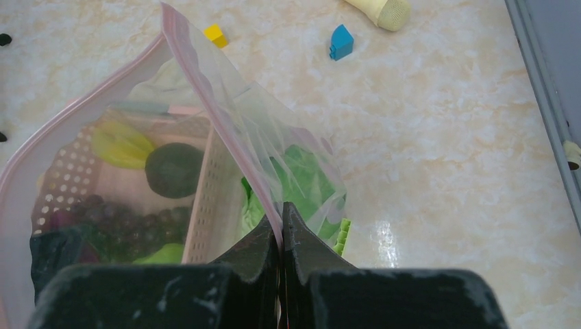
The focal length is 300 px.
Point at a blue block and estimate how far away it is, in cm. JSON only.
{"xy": [342, 39], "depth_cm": 42.0}
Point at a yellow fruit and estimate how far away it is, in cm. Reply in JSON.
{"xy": [122, 147], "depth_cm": 42.3}
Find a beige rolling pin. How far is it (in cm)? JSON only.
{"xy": [388, 13], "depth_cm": 41.5}
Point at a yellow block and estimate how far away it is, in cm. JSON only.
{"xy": [212, 32], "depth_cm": 45.3}
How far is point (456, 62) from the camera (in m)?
0.428
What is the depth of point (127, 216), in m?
0.405
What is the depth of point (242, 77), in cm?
45.7
